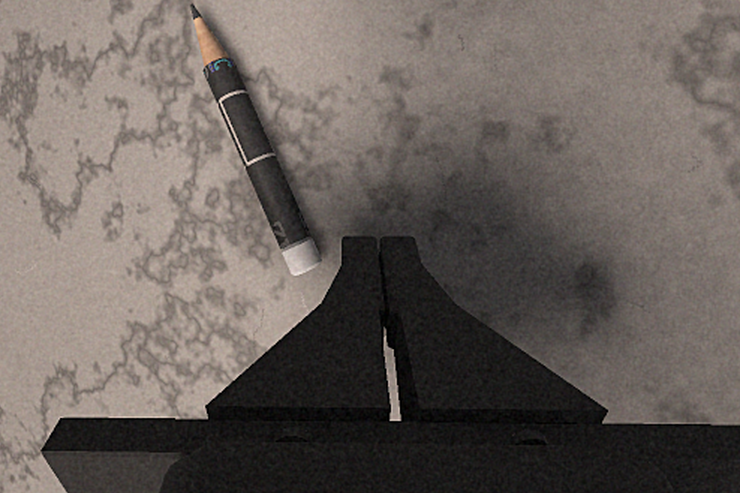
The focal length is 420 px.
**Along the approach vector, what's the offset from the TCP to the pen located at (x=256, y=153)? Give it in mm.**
22

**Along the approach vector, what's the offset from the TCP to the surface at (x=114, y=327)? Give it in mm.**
24

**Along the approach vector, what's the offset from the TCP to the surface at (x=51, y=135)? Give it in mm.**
65

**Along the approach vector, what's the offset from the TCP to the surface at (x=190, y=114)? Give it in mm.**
46

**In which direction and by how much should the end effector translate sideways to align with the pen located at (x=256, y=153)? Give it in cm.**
left: 3.6

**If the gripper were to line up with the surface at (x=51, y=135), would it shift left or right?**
left

